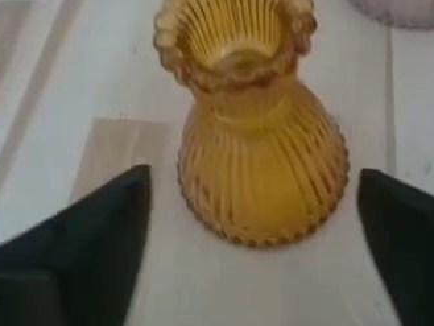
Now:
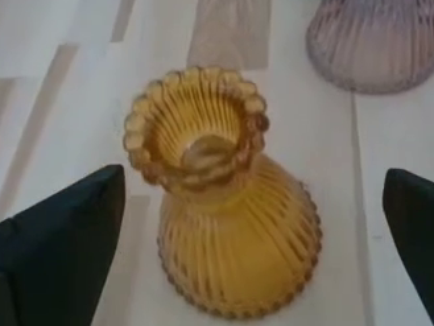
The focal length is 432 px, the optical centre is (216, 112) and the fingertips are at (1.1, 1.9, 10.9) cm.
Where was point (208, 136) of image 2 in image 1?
[242, 48]
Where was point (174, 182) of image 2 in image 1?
[210, 81]
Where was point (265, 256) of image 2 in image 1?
[293, 184]
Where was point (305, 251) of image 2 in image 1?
[333, 183]
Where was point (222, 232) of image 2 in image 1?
[250, 155]
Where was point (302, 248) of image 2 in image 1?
[332, 181]
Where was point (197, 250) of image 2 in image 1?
[221, 172]
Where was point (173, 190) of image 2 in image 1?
[208, 89]
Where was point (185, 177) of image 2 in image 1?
[221, 77]
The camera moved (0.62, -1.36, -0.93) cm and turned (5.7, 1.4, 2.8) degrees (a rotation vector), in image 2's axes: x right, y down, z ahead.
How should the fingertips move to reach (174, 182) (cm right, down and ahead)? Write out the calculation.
Same point in image 1: (210, 81)
Lens distortion: small
Without the rotation = (210, 81) rotated by (-5.7, -1.4, -2.8) degrees = (199, 125)
Shift in y = 125 - 182 = -57 px
Pixels from centre = 125 - 112 = 13 px
Depth = (focal length · move down - pixels from centre · move ahead) / shift = (432 · (-1.36) - 13 · (-0.93)) / (-57) = (-587.52 - (-12.09)) / (-57) = -575.43 / (-57) = 10.1 cm
Right of the camera = (x - centre x) · depth / focal length = (174 - 216) · 10.1 / 432 = -1.0 cm
Down from the camera = (y - centre y) · depth / focal length = (182 - 112) · 10.1 / 432 = 1.6 cm
Offset = (right, down, depth) - fingertips = (-1.0, 1.6, 10.1) - (1.1, 1.9, 10.9) = (-2.1, -0.3, -0.8) cm
Between the fingers? maybe
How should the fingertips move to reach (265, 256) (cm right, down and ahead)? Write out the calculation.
Same point in image 1: (293, 184)
Lens distortion: small
Without the rotation = (293, 184) rotated by (-5.7, -1.4, -2.8) degrees = (288, 225)
Shift in y = 225 - 256 = -31 px
Pixels from centre = 225 - 112 = 113 px
Depth = (focal length · move down - pixels from centre · move ahead) / shift = (432 · (-1.36) - 113 · (-0.93)) / (-31) = (-587.52 - (-105.09)) / (-31) = -482.43 / (-31) = 15.6 cm
Right of the camera = (x - centre x) · depth / focal length = (265 - 216) · 15.6 / 432 = 1.8 cm
Down from the camera = (y - centre y) · depth / focal length = (256 - 112) · 15.6 / 432 = 5.2 cm
Offset = (right, down, depth) - fingertips = (1.8, 5.2, 15.6) - (1.1, 1.9, 10.9) = (0.7, 3.3, 4.7) cm
Between the fingers? no
